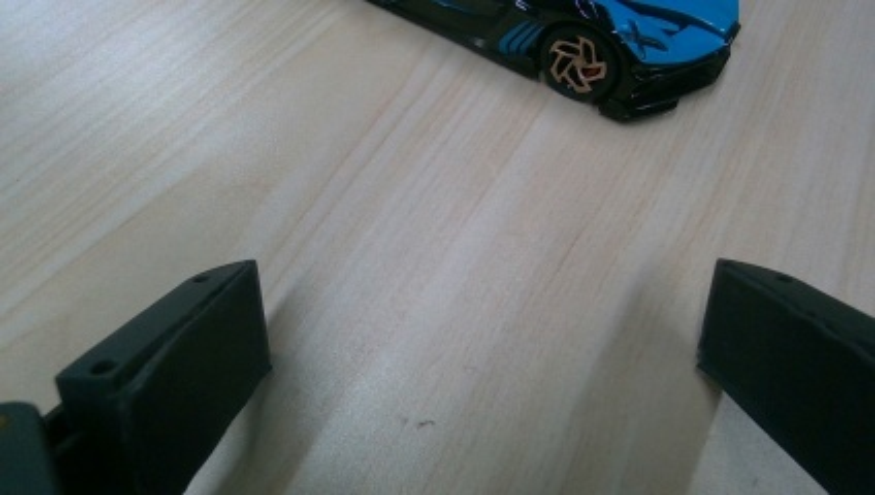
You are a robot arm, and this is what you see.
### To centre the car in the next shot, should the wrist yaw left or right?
right

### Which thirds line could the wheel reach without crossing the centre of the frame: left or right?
right

